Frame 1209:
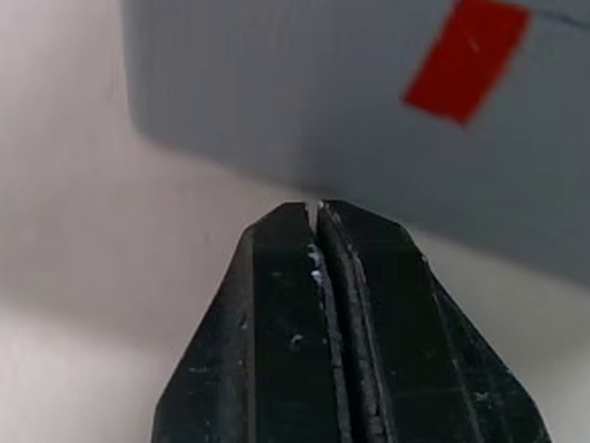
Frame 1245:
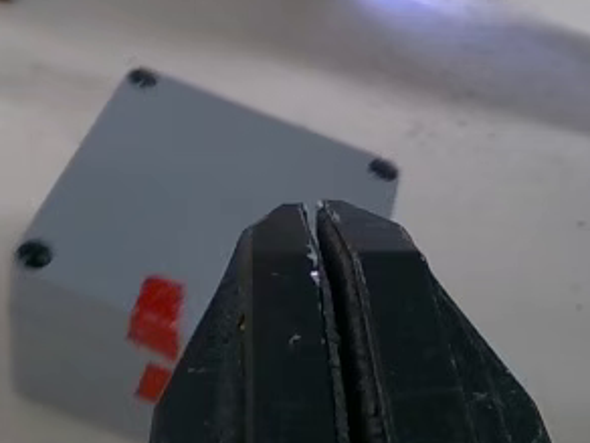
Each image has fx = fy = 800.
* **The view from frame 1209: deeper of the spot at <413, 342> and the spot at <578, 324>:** The spot at <578, 324>.
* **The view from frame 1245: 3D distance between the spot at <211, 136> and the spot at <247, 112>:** 0.6 in.
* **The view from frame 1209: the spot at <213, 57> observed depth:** 3.4 in.
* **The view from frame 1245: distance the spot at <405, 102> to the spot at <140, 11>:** 4.3 in.
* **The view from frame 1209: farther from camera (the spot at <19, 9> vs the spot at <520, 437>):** The spot at <19, 9>.
